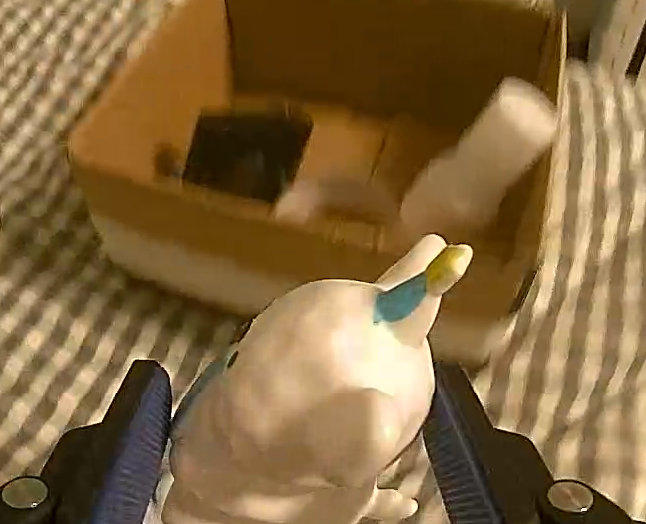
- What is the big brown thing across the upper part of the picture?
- An open cardboard box
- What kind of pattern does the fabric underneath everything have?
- A checked pattern
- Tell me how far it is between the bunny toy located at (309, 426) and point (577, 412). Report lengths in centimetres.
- About 23 centimetres.
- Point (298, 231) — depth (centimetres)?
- About 25 centimetres.
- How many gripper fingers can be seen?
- There are two gripper fingers.
